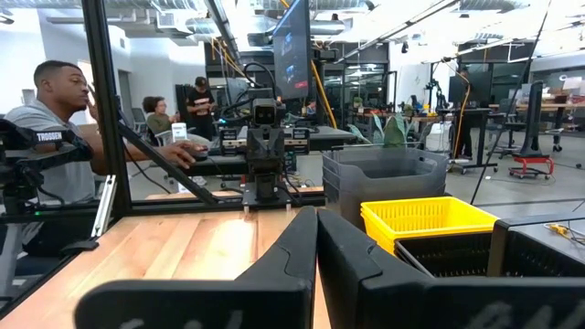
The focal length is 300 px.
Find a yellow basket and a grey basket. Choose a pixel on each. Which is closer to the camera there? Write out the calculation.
Yellow basket: at (433, 216), depth ≈ 48.5 cm
Grey basket: at (354, 185), depth ≈ 54.8 cm
Comparison: 48.5 < 54.8
Closer: yellow basket
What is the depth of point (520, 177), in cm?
359.0
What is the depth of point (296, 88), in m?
1.238
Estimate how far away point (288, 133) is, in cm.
63.9
